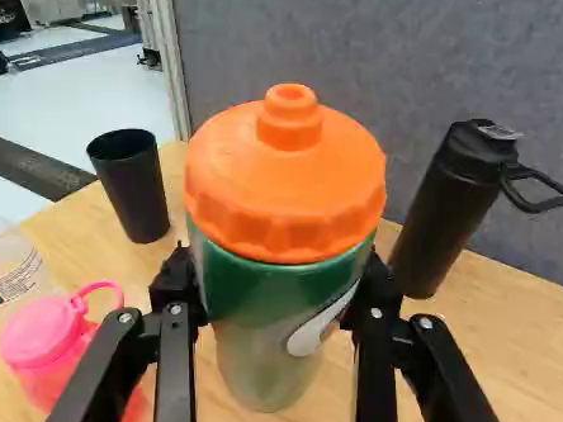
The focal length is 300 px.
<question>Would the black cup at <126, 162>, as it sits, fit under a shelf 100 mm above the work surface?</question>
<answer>No.</answer>
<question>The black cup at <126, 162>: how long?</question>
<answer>178 mm.</answer>
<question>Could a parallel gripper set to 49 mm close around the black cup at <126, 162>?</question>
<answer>No.</answer>
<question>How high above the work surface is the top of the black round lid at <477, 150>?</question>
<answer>252 mm.</answer>
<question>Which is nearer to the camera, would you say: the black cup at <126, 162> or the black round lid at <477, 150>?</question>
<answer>The black round lid.</answer>
